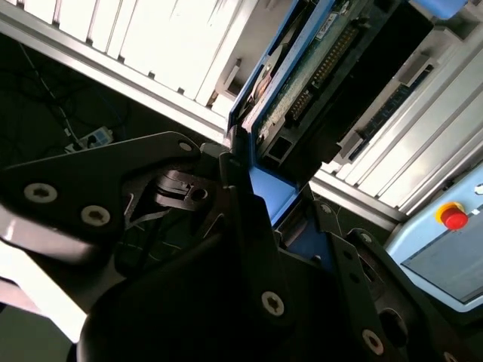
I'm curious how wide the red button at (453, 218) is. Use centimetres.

3.1 centimetres.

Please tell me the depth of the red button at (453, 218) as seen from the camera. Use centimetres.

39.1 centimetres.

